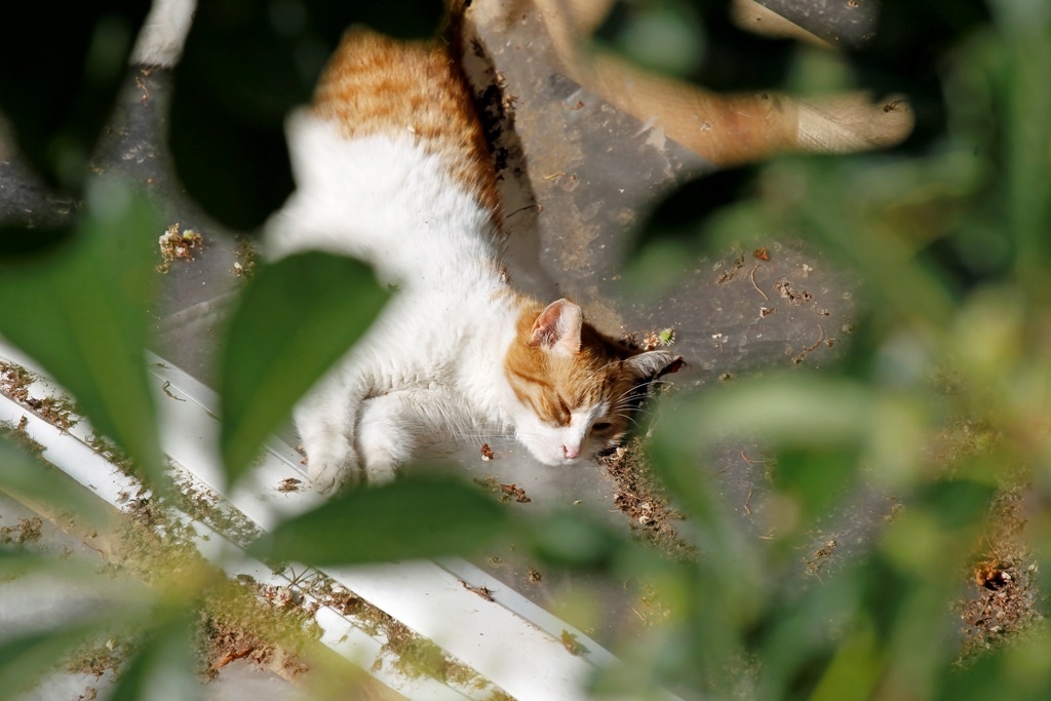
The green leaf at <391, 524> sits 367 millimeters from the camera.
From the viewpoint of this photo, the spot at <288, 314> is 369 millimeters away.
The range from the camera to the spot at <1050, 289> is 393 millimeters.
